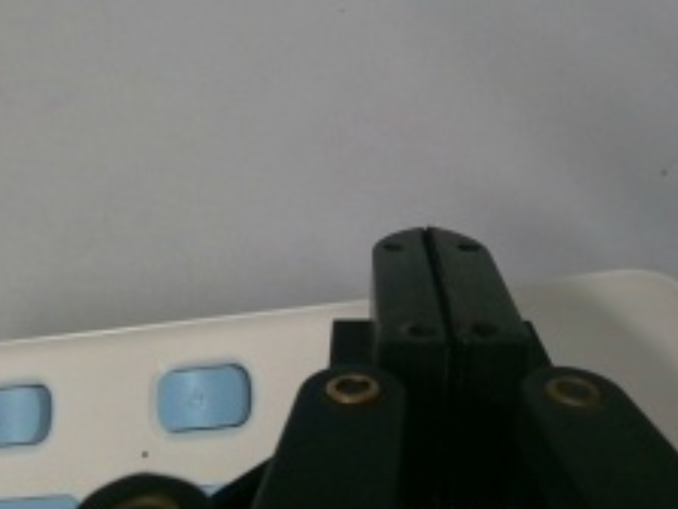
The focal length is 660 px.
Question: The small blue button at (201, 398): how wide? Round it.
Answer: 0.01 metres.

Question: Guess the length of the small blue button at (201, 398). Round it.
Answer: 0.02 metres.

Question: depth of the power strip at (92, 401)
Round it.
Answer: 0.13 metres.

